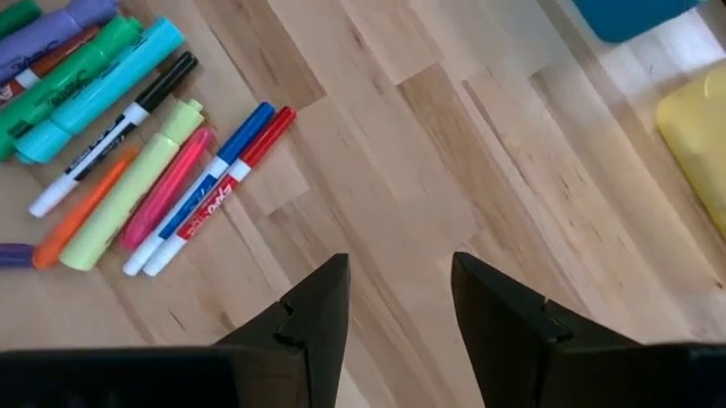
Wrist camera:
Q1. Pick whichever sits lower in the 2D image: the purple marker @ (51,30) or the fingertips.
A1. the fingertips

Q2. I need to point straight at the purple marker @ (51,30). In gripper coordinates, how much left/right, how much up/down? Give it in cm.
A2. left by 20.9 and up by 7.8

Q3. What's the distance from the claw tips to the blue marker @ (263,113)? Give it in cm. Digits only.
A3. 17.3

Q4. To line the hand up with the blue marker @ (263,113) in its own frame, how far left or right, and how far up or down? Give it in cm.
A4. left by 7.9 and up by 2.7

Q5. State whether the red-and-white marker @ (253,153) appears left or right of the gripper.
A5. left

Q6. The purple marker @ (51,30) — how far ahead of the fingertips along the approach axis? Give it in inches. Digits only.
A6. 6.2

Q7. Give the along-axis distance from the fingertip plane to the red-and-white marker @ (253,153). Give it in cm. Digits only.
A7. 14.1

